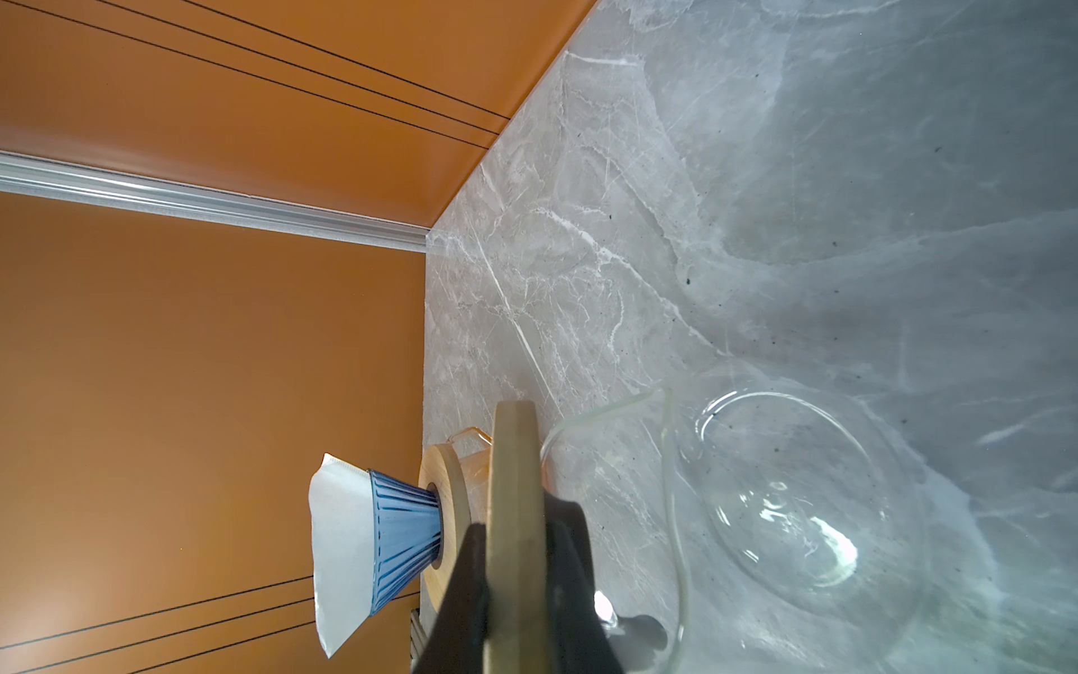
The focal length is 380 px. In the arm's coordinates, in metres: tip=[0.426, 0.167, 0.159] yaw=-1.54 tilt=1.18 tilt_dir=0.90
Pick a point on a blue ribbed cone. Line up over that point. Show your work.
Blue ribbed cone: pixel (406, 506)
Going straight down, the gripper lands at: (818, 478)
Error right in the picture ≈ -0.216 m
Error up in the picture ≈ -0.041 m
Picture right, in the arm's axes = (cos(yaw), sin(yaw)) = (cos(-1.54), sin(-1.54)) = (0.031, -1.000)
Picture up, in the arm's axes = (-sin(yaw), cos(yaw)) = (1.000, 0.031)
Move = error right * picture right + error up * picture up = -0.216 * (0.031, -1.000) + (-0.041) * (1.000, 0.031) = (-0.048, 0.215) m
Target = tip + move = (0.426, 0.167) + (-0.048, 0.215) = (0.378, 0.382) m
Length of the move = sqrt((-0.048)^2 + 0.215^2) = 0.220 m
Lined up to begin with (within 0.02 m)? 0.220 >= 0.02, so no
